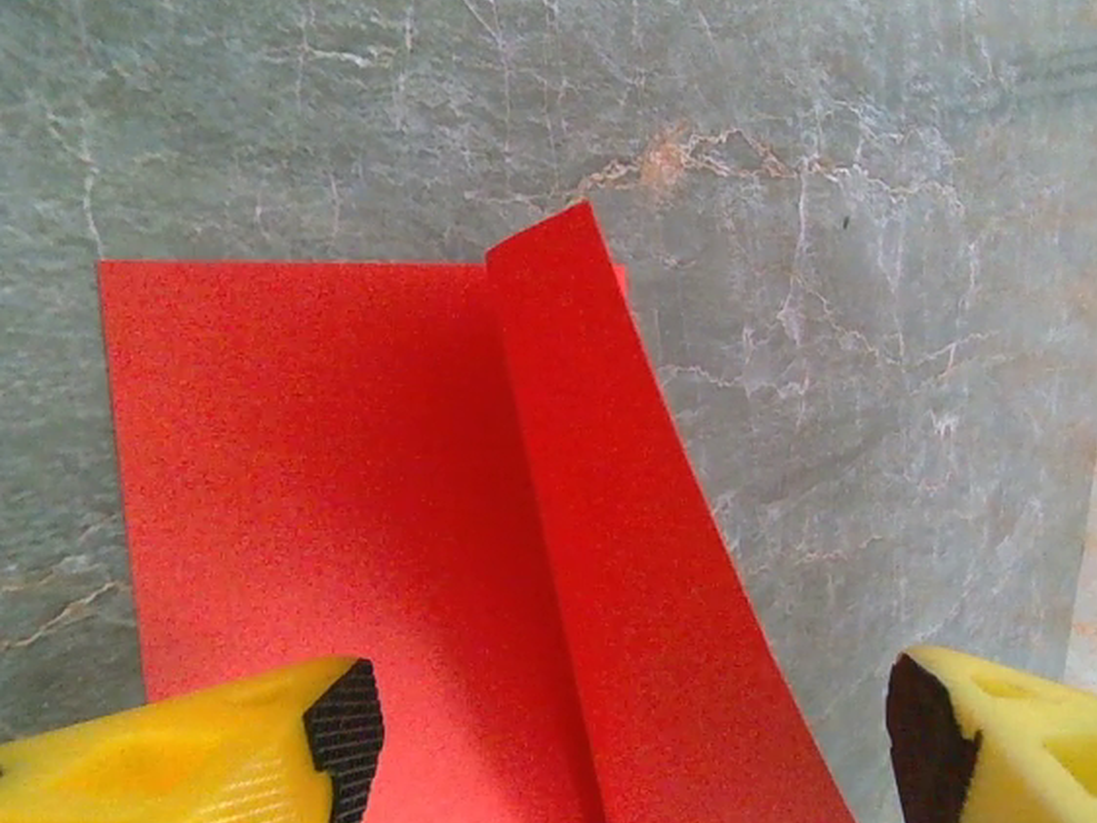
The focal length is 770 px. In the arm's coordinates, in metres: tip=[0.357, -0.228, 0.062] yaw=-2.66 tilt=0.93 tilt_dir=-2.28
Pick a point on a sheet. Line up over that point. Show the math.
Sheet: at (332, 504)
Where the gripper would land: (404, 599)
Offset right in the image ≈ -0.010 m
Offset up in the image ≈ 0.018 m
Image right, in the arm's axes = (cos(yaw), sin(yaw)) = (cos(-2.66), sin(-2.66)) = (-0.886, -0.463)
Image up, in the arm's axes = (-sin(yaw), cos(yaw)) = (0.463, -0.886)
Move = offset right × image right + offset up × image up = -0.010 × (-0.886, -0.463) + 0.018 × (0.463, -0.886) = (0.017, -0.011) m
New position = tip + move = (0.357, -0.228) + (0.017, -0.011) = (0.374, -0.239) m
Length of the move = √(0.017² + (-0.011)²) = 0.02025 m
Already lined up (within 0.02 m)? 0.02025 ≥ 0.02, so no
